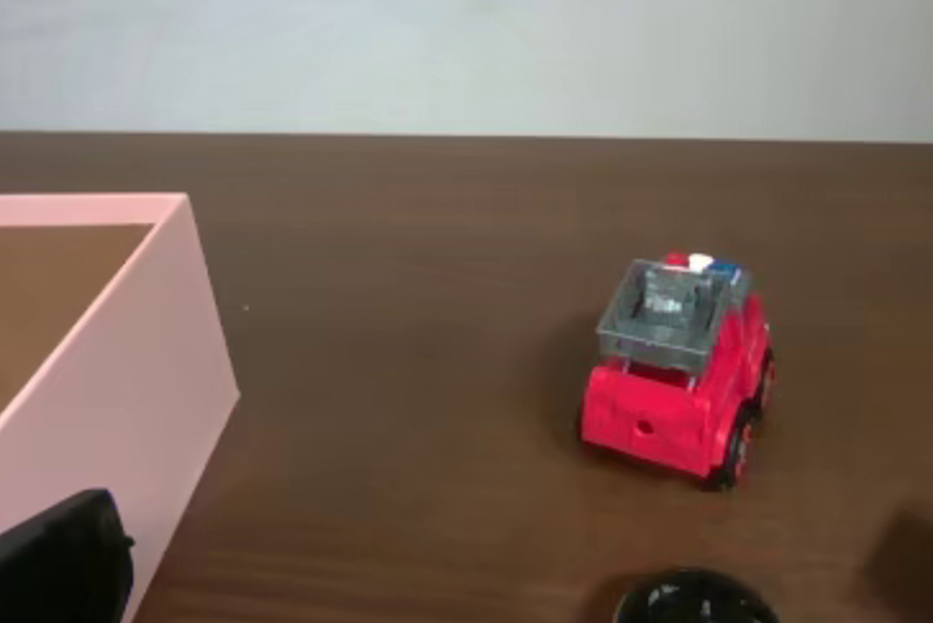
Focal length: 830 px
| measured fingertip distance to the red toy vehicle | 212 mm |
